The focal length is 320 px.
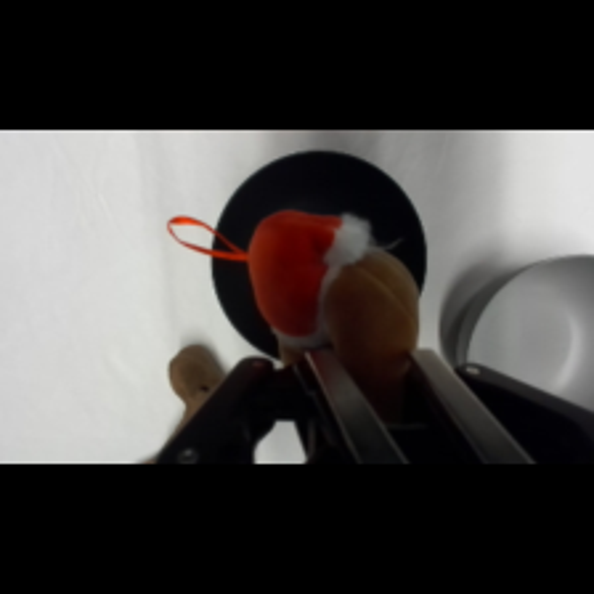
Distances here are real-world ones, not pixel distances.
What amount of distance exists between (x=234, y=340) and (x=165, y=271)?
0.327 ft

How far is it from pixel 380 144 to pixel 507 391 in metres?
0.28

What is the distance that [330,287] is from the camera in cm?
12.3

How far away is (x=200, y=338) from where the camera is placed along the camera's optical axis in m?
0.33

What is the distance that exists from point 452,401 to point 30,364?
0.41 m

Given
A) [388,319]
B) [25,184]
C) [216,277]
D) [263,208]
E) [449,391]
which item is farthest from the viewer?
[25,184]

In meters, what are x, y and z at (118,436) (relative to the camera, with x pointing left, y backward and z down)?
(0.194, -0.345, 0.146)

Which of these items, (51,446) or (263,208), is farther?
(51,446)

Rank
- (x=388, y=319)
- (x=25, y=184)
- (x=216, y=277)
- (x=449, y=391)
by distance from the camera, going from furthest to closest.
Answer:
1. (x=25, y=184)
2. (x=216, y=277)
3. (x=388, y=319)
4. (x=449, y=391)

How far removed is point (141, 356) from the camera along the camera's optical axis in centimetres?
33.7

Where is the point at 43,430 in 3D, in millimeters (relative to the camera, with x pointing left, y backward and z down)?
(275, -346, 141)

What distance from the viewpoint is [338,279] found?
0.402 feet

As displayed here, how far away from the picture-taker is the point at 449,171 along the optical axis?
1.034 ft

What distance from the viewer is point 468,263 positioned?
0.32m

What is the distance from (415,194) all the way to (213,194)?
20.0 cm

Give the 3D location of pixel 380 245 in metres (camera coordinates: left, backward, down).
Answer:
(-0.079, -0.307, -0.053)

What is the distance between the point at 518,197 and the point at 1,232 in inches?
20.49

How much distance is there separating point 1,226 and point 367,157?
0.37 m

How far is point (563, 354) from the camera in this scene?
32.9 cm

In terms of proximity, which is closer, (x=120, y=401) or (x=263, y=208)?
(x=263, y=208)

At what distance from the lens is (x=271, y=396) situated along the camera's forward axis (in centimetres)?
11.0

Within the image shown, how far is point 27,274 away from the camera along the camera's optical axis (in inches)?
12.96

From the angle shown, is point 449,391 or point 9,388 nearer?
point 449,391
